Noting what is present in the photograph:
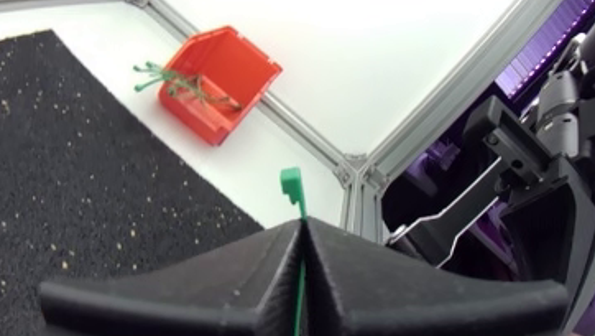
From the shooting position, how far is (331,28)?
76.6 centimetres

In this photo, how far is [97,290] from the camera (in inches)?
1.69

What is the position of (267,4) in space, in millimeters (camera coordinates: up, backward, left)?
(360, -767, 69)

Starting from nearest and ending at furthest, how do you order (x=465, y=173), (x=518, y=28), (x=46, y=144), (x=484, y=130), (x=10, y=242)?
(x=484, y=130)
(x=10, y=242)
(x=46, y=144)
(x=518, y=28)
(x=465, y=173)

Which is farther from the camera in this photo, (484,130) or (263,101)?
(263,101)

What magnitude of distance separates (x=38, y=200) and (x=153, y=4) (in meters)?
0.64

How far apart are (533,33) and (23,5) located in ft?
3.26

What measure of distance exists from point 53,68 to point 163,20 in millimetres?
427

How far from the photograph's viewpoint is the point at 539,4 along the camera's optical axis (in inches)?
24.53

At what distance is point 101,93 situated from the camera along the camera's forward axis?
18.39 inches

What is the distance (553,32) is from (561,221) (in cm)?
273.4

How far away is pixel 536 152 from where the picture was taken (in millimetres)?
166

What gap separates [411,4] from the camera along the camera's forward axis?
0.71 m

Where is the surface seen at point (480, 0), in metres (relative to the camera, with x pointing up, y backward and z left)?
(0.353, -0.679, -0.400)

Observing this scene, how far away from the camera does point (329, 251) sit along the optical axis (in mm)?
76

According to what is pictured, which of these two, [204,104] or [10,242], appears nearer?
[10,242]

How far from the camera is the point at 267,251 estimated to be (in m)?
0.08
